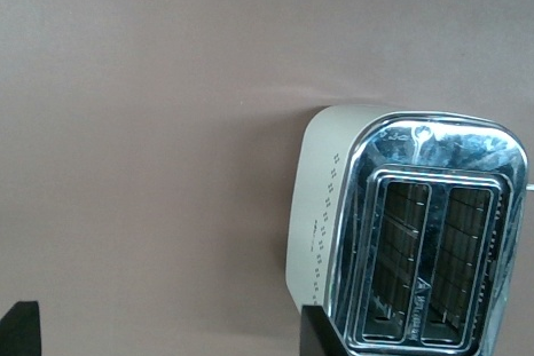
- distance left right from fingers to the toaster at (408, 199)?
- 183 millimetres right
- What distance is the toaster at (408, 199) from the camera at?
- 367 millimetres
